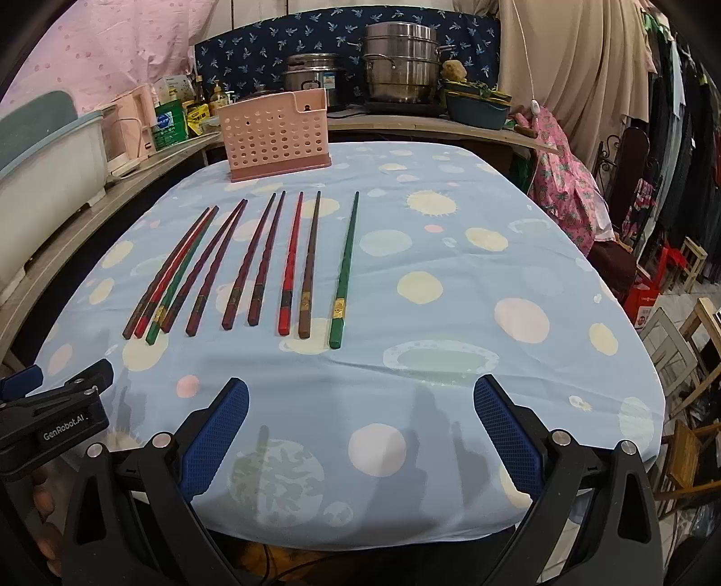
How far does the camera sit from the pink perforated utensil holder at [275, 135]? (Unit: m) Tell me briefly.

The pink perforated utensil holder at [275, 135] appears at a camera distance of 0.390 metres.

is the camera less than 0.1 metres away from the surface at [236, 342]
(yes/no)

No.

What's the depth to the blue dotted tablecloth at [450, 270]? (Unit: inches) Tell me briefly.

The blue dotted tablecloth at [450, 270] has a depth from the camera of 9.0 inches.

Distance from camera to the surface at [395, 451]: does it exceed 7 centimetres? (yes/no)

Yes.

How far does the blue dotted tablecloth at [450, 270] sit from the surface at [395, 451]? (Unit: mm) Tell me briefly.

The distance from the surface at [395, 451] to the blue dotted tablecloth at [450, 270] is 156 millimetres.

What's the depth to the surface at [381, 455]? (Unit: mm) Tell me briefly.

The surface at [381, 455] lies at roughly 128 millimetres from the camera.

